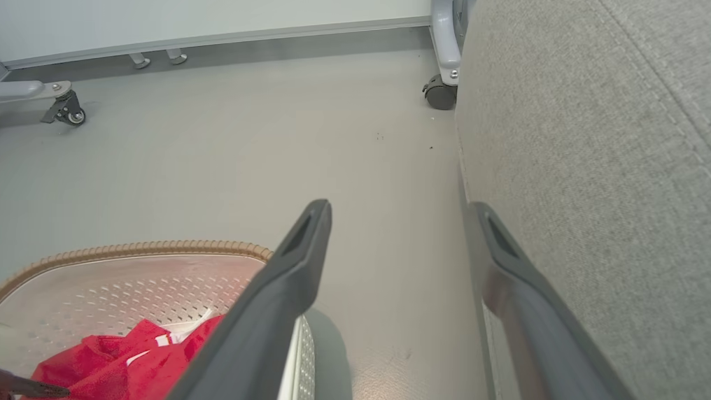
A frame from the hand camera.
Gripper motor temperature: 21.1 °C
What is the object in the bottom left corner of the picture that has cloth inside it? It is a light-colored basket with perforated sides and a tan rim.
Which is farther from the spot the photo was taken from, the basket seen at 127,254 or the point seen at 637,142? The basket
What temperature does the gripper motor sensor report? 21.1 °C
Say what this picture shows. A gripper's two gray fingers reach over a smooth gray floor, with a basket holding red fabric on the left and a gray fabric-covered piece of furniture on the right.
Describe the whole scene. The view looks down on a smooth gray floor between two dark gray gripper fingers. A pale basket with red cloth in it sits at the lower left, and something large covered in gray fabric fills the right side. Along the top there is a white panel, with caster wheels on the floor near it.
Let me know the depth of the point at 91,354. 36.4 centimeters
